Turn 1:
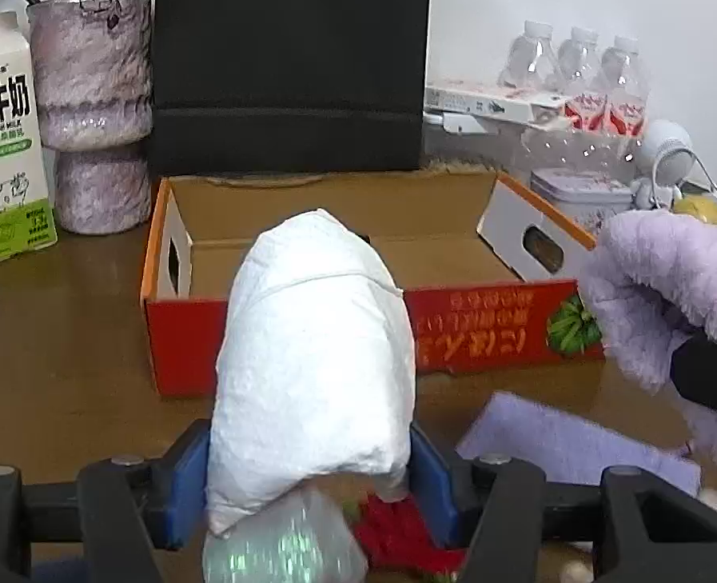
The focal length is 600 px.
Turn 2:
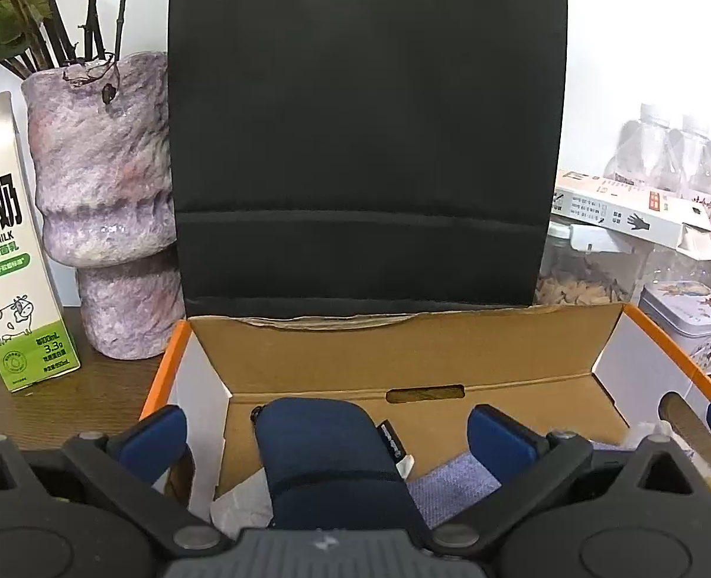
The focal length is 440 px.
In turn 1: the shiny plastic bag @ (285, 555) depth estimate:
7.9 in.
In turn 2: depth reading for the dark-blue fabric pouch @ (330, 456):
8.1 in.
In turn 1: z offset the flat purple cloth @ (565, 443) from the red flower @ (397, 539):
3.7 in.
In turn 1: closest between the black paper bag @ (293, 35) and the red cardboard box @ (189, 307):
The red cardboard box.
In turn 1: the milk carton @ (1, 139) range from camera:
18.4 in.
